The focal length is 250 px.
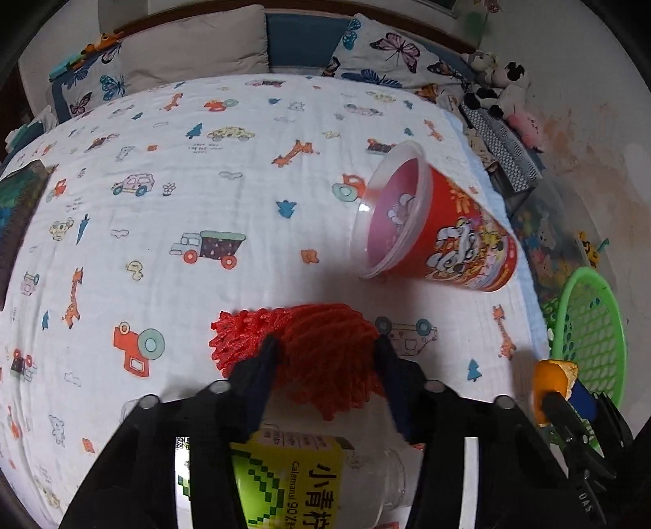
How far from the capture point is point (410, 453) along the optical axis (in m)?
0.13

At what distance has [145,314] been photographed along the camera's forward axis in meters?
0.14

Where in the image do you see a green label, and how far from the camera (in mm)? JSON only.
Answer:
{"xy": [297, 480], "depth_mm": 82}

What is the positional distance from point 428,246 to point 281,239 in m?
0.10

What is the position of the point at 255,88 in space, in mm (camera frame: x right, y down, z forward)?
(-96, -263, 268)

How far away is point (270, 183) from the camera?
0.648 feet

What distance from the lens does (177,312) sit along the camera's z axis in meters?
0.14

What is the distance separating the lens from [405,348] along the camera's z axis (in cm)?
16.1

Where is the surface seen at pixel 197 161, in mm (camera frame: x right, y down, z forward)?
(-120, -109, 197)

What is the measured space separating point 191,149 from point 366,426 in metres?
0.28

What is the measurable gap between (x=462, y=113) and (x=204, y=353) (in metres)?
1.27

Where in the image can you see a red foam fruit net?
[326,322]

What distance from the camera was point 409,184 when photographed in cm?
16.1

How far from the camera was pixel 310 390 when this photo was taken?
111mm

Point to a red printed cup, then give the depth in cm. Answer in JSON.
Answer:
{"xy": [448, 228], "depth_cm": 12.2}

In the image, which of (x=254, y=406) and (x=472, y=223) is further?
(x=472, y=223)

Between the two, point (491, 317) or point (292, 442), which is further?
point (491, 317)

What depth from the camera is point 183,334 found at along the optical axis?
0.456ft

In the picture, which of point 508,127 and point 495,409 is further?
point 508,127

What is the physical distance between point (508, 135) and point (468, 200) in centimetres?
101.8
